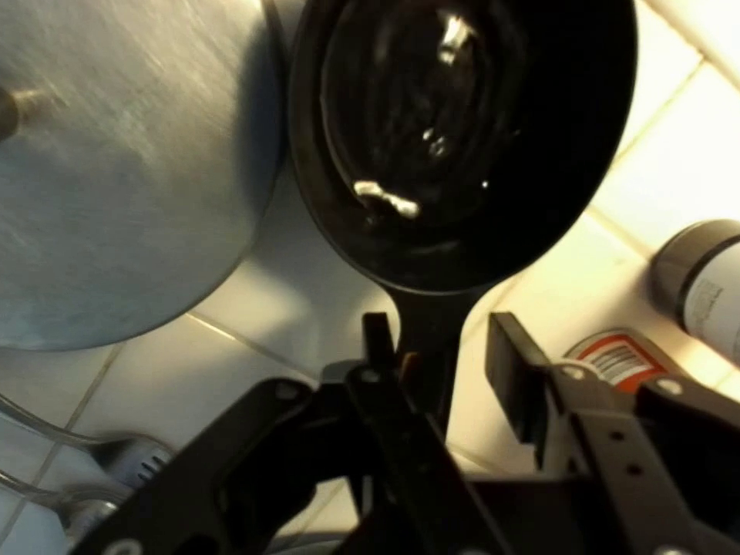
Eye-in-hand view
depth reading for the metal lid at 129,207 = 0.16 m
closest to lens, the black pan at 461,147 or the tiled counter at 738,138 = the black pan
depth to the spot at pixel 395,288 = 0.15 m
distance to the red-labelled container at 621,361 minus distance to the spot at pixel 234,226 = 0.05 m
depth of the spot at pixel 33,105 = 0.14 m
